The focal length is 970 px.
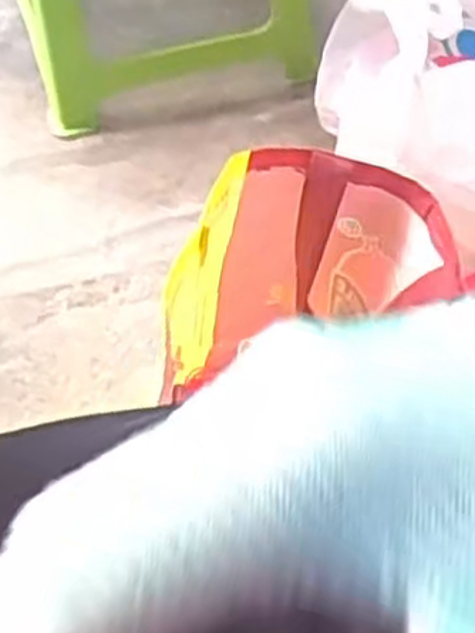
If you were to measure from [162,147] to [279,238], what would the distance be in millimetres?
373

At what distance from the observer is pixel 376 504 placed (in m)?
0.153

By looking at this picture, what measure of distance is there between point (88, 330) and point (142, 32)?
47.7 centimetres

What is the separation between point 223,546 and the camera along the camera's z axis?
0.492 feet

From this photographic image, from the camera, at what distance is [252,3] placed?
47.73 inches

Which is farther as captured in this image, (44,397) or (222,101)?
(222,101)

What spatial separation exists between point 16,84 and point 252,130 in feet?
0.898

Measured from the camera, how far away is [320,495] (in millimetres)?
152

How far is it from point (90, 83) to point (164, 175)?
140 mm

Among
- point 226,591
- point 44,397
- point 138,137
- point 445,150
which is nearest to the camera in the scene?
point 226,591

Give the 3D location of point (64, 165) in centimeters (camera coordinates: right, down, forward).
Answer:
(-17.5, -15.5, 101.8)

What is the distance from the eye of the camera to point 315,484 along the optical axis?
0.500 ft

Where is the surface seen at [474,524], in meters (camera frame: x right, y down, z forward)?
(0.038, 0.033, 0.152)

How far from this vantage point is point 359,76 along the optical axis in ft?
3.003

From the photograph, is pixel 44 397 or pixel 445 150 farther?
pixel 44 397

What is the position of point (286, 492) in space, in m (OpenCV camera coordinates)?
(0.008, 0.028, 0.152)

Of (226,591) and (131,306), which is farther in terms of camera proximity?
(131,306)

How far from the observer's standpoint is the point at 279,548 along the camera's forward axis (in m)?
0.151

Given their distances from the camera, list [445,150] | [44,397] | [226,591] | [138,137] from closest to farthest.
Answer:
[226,591], [445,150], [44,397], [138,137]

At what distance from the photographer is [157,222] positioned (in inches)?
37.54

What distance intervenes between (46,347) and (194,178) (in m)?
0.241

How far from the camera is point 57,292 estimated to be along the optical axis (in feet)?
2.957
